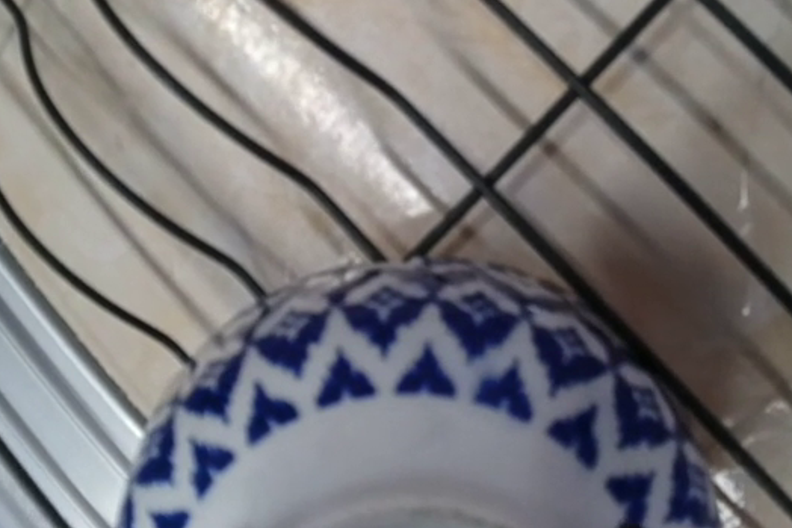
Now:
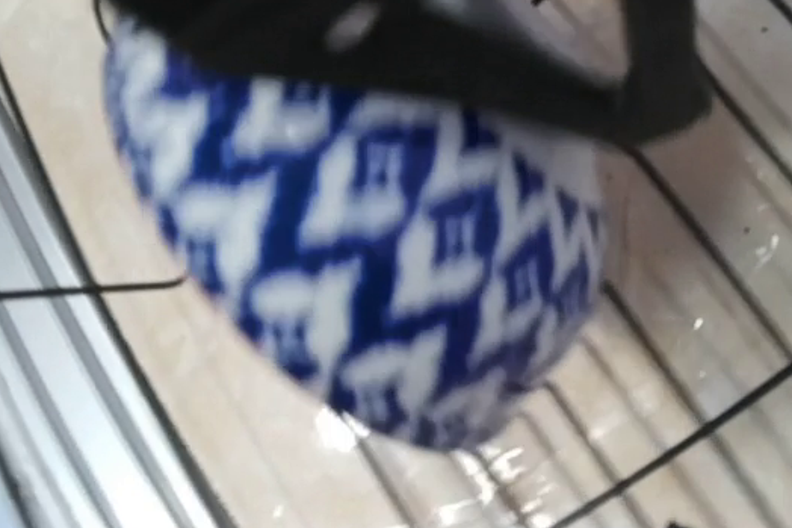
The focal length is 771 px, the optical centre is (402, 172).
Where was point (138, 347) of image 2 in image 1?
[126, 388]
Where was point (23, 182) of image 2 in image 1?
out of view
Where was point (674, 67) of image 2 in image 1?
moved
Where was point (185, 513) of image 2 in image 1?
out of view
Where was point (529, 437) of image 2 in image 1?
hidden
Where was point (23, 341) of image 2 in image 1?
out of view
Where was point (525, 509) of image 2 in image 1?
out of view
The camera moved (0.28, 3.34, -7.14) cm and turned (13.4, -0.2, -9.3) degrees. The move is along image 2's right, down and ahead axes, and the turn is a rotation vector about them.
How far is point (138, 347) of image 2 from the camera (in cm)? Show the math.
In image 1: (126, 388)
Lens distortion: too large to triangulate
Estimated depth ≈ 26.4 cm
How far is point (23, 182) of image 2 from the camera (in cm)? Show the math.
In image 1: out of view, so can't triangulate
Estimated depth ≈ 29.5 cm
